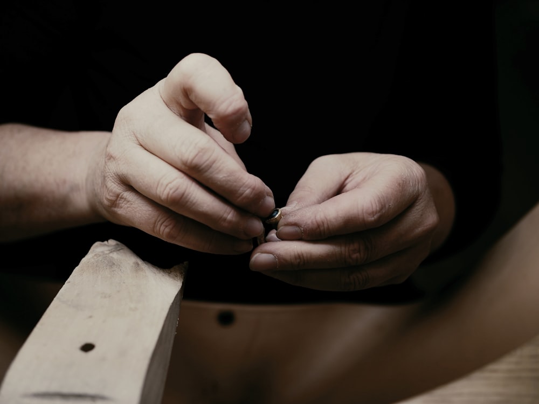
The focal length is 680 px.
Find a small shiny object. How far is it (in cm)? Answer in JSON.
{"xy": [271, 223], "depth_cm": 35.9}
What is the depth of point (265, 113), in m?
0.48
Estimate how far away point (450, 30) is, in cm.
49.7
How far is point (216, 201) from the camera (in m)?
0.33
